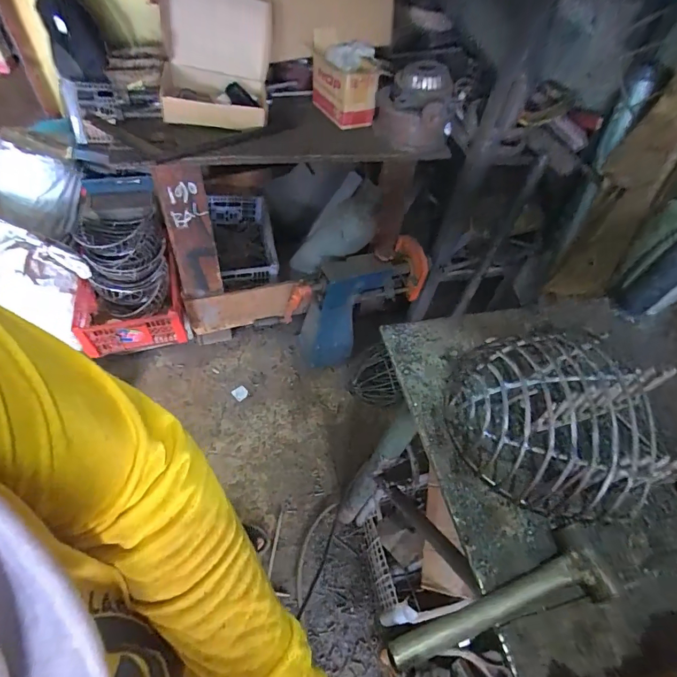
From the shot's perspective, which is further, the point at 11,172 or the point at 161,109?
the point at 11,172

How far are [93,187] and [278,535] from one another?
1.37 meters

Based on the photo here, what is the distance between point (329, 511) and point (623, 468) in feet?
3.30

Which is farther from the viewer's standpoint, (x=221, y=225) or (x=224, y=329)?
(x=221, y=225)

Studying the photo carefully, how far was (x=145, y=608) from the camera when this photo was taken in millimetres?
273

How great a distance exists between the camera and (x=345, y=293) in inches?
54.75

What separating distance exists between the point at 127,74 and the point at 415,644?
5.331 ft

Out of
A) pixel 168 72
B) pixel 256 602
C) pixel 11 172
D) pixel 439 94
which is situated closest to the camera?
pixel 256 602

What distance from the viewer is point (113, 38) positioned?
5.459 feet

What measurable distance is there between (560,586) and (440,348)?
0.996 feet

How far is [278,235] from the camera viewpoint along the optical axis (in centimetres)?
198.4

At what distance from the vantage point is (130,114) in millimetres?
1160

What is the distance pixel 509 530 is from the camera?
45.1 centimetres

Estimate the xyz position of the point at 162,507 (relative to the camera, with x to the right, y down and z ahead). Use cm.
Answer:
(-11.4, 11.0, 26.6)

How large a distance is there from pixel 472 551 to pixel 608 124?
1173 millimetres

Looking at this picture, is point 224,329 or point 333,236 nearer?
point 333,236

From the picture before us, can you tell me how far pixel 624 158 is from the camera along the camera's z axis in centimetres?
98.6

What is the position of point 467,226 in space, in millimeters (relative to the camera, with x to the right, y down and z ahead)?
(433, -375, 1372)

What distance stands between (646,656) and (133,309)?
142.4 cm

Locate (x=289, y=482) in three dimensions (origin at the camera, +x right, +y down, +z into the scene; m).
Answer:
(-0.163, 0.474, 1.346)

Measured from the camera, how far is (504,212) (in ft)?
5.00

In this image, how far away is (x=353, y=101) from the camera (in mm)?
1213

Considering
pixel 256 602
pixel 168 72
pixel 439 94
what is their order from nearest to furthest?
pixel 256 602 < pixel 439 94 < pixel 168 72
